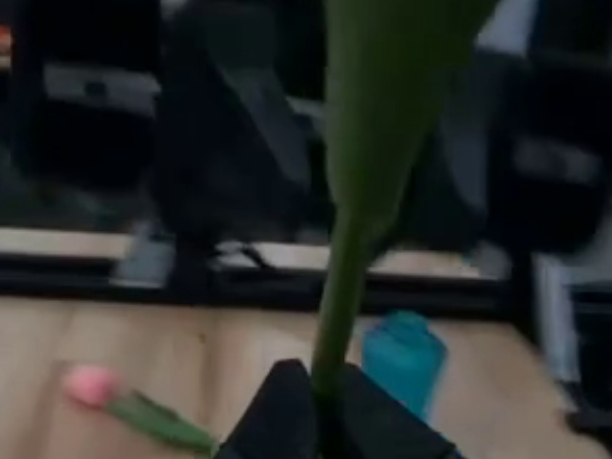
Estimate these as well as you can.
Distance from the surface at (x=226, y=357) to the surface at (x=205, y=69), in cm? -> Straight line: 48.6 cm.
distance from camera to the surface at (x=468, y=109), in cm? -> 18.9 cm or so.
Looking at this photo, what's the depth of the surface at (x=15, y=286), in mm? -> Roughly 702 mm.
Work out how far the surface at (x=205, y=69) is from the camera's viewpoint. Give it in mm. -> 178 mm.
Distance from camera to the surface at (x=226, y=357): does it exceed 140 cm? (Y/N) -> N
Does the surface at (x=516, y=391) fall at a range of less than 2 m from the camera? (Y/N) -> Y
